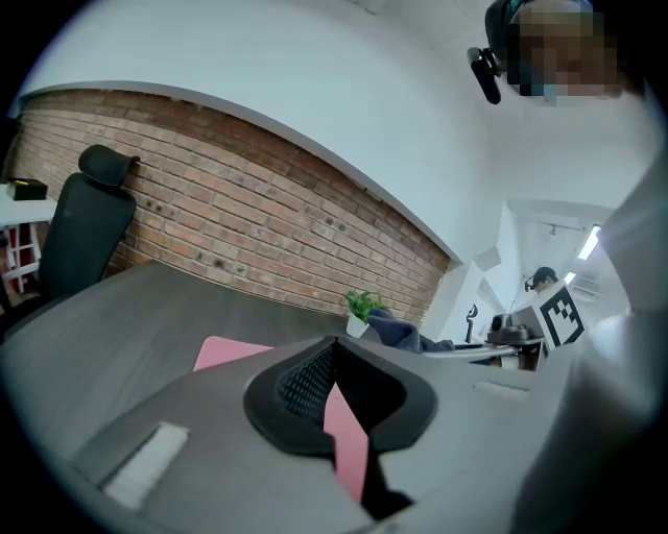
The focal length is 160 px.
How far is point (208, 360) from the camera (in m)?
0.253
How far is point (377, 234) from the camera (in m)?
0.845
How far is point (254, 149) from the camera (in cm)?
52.3
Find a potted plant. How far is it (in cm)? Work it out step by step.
Position in the image: (360, 305)
Edge pixels: (363, 293), (363, 333)
Apparent size = 333 - 293 = 40 px
Actual size ≈ 18.4 cm
Distance from the camera = focal length × actual size / apparent size = 160 × 18.4 / 40 = 73.6 cm
